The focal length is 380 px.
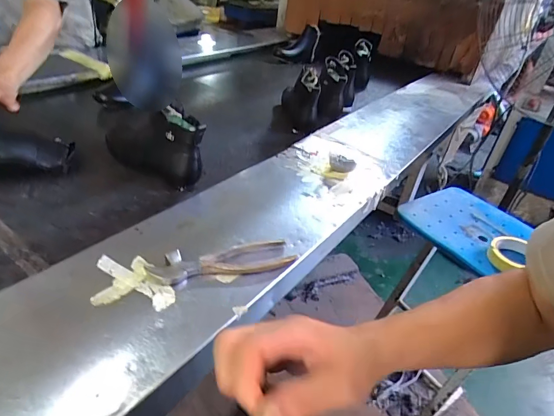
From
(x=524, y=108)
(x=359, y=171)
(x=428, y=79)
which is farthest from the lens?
(x=524, y=108)

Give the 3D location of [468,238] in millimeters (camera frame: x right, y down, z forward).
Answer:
(392, 63, 777)

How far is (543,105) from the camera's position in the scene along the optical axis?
5.514 feet

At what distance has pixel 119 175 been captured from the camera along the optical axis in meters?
0.713

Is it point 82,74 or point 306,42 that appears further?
point 306,42

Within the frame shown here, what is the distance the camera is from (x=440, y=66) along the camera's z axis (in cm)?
155.8

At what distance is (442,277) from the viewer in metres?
1.532

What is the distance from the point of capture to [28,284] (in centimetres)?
44.7

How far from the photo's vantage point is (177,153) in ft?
2.224

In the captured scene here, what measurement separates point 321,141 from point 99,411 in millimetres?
678

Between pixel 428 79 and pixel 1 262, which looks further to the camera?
pixel 428 79

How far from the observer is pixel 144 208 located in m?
0.662

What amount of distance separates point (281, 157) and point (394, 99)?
1.884 ft

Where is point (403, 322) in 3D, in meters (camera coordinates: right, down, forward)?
(0.121, 0.109, 0.362)

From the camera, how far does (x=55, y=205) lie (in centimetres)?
63.2

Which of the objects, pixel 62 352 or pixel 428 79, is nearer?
pixel 62 352

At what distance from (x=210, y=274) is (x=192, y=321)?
0.071 m

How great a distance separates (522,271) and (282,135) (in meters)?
0.675

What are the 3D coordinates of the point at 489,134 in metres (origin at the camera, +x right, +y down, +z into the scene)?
(1.248, -0.428, 2.227)

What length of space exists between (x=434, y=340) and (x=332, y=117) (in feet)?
3.127

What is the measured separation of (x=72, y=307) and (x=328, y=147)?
1.987ft

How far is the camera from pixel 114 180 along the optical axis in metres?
0.699

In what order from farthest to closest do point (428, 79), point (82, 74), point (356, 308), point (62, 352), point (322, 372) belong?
point (428, 79) → point (356, 308) → point (82, 74) → point (62, 352) → point (322, 372)
